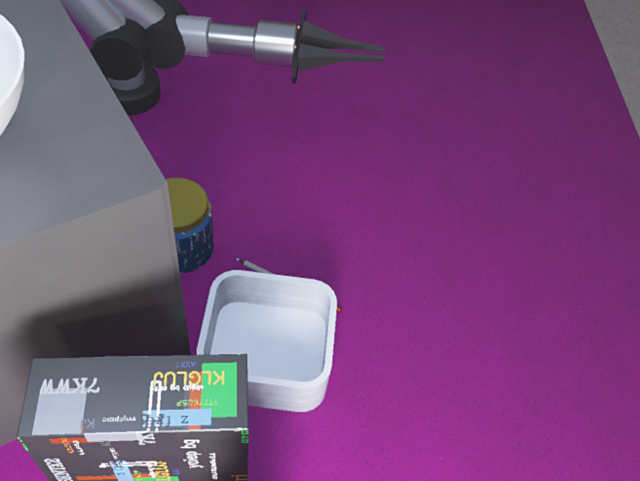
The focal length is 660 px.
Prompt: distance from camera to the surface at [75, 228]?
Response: 500 millimetres

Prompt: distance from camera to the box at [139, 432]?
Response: 477 millimetres

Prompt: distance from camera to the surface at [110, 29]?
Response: 888 millimetres

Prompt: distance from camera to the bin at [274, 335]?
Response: 776 millimetres

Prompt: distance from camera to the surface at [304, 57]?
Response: 947 millimetres

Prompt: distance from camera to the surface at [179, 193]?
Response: 775 millimetres

